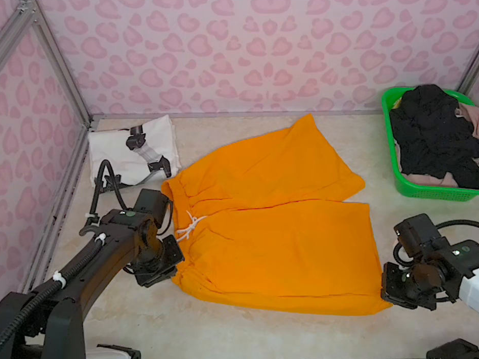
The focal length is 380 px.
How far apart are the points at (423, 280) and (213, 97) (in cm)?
80.2
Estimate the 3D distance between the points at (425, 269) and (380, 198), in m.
0.44
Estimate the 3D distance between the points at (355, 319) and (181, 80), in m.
0.80
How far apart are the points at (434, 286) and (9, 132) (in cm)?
94.9
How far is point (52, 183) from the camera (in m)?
1.09
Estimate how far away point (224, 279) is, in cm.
86.0
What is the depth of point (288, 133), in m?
1.16
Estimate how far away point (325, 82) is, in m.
1.18
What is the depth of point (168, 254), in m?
0.77
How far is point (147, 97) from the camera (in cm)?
121.6
